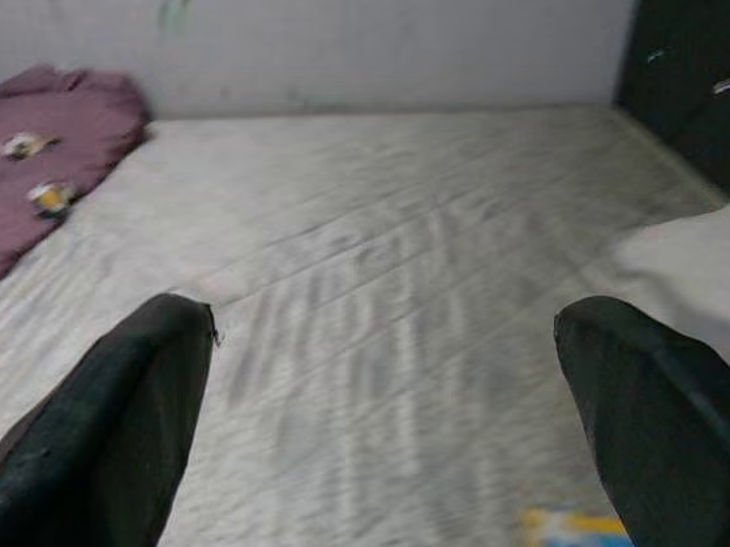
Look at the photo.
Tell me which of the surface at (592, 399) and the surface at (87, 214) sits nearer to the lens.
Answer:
the surface at (592, 399)
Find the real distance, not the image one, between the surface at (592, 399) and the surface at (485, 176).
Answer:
about 102.5 centimeters
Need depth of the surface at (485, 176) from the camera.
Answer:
about 107.6 centimeters
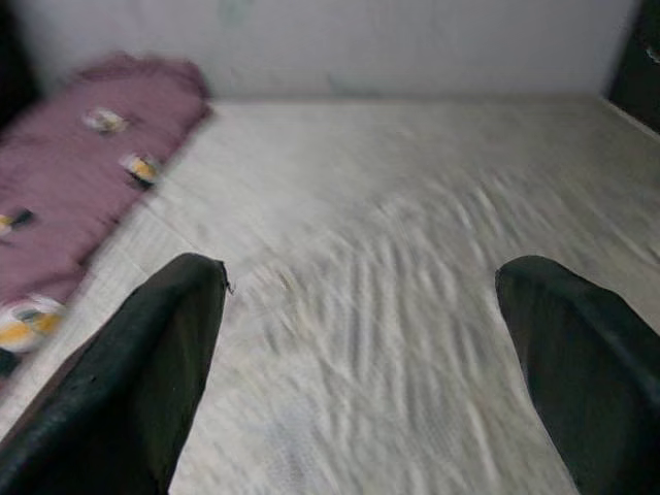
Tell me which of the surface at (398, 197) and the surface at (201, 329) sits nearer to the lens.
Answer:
the surface at (201, 329)
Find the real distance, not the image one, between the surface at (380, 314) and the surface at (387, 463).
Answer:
about 21.2 centimeters
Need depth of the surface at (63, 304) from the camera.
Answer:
about 64.1 centimeters
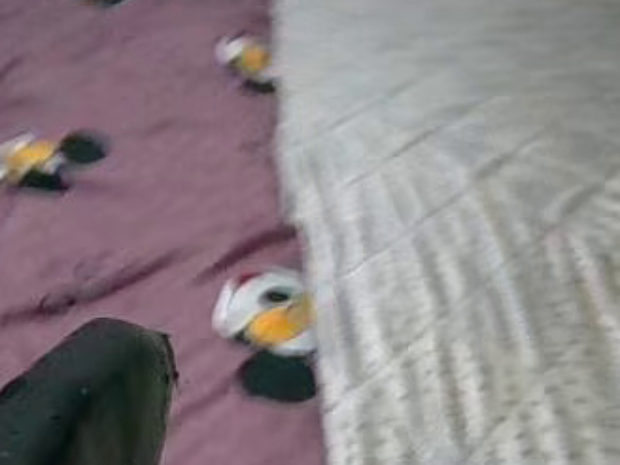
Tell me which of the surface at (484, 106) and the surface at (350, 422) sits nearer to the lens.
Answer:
the surface at (350, 422)
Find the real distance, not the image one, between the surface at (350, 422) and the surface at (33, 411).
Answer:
about 46.0 centimeters
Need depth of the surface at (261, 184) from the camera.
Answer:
about 71.2 centimeters
